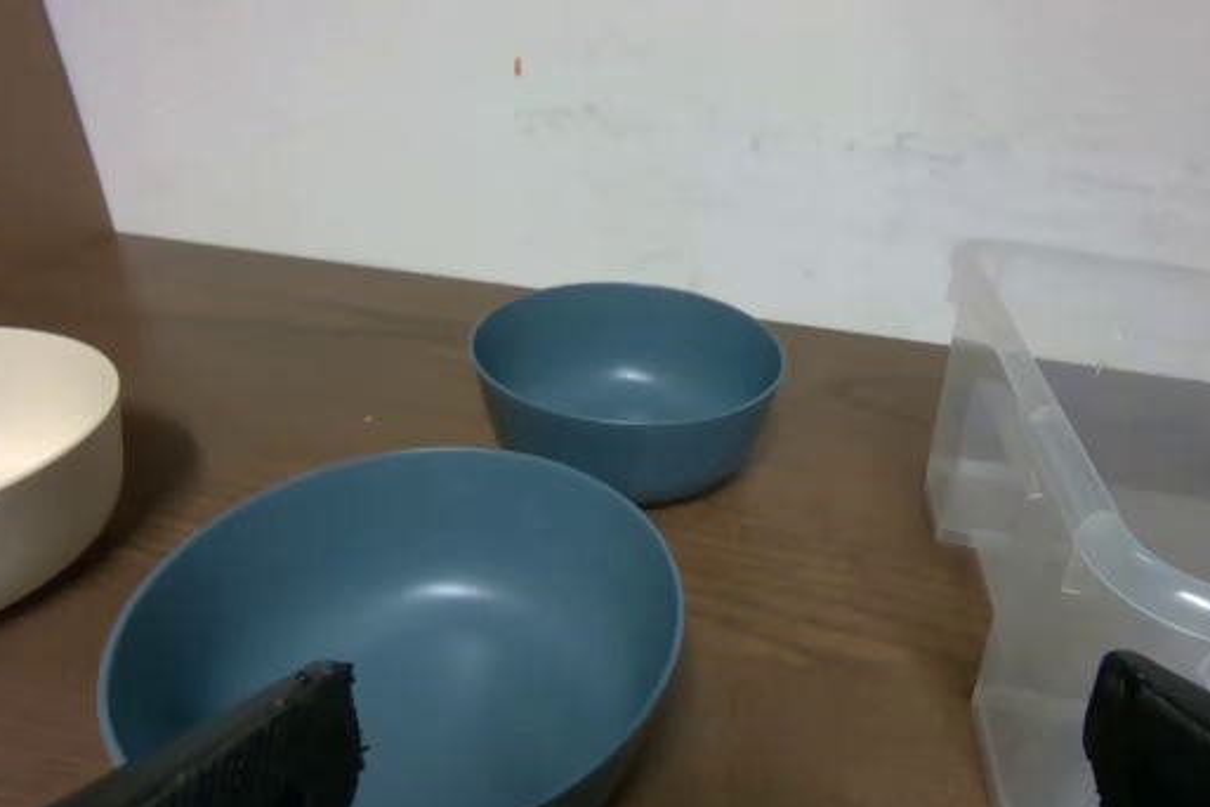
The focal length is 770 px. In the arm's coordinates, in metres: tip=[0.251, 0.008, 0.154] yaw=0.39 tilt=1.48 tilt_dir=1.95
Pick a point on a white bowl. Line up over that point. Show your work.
White bowl: at (34, 385)
Where the gripper would land: below the image
Error right in the image ~ -0.294 m
Error up in the image ~ 0.242 m
Image right, in the arm's axes = (cos(yaw), sin(yaw)) = (cos(0.39), sin(0.39)) = (0.925, 0.380)
Image up, in the arm's axes = (-sin(yaw), cos(yaw)) = (-0.380, 0.925)
Move = error right * image right + error up * image up = -0.294 * (0.925, 0.380) + 0.242 * (-0.380, 0.925) = (-0.364, 0.112) m
New position = tip + move = (0.251, 0.008) + (-0.364, 0.112) = (-0.113, 0.120) m
Length of the move = sqrt((-0.364)**2 + 0.112**2) = 0.381 m
Lined up before the move (within 0.02 m)? 0.381 >= 0.02, so no
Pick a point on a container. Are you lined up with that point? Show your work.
Container: at (1192, 414)
Where the gripper would land: below the image
Error right in the image ~ 0.282 m
Error up in the image ~ 0.299 m
Image right, in the arm's axes = (cos(yaw), sin(yaw)) = (cos(0.39), sin(0.39)) = (0.925, 0.380)
Image up, in the arm's axes = (-sin(yaw), cos(yaw)) = (-0.380, 0.925)
Move = error right * image right + error up * image up = 0.282 * (0.925, 0.380) + 0.299 * (-0.380, 0.925) = (0.147, 0.384) m
New position = tip + move = (0.251, 0.008) + (0.147, 0.384) = (0.398, 0.392) m
Length of the move = sqrt(0.147**2 + 0.384**2) = 0.411 m
Lined up (within 0.02 m)? 0.411 >= 0.02, so no
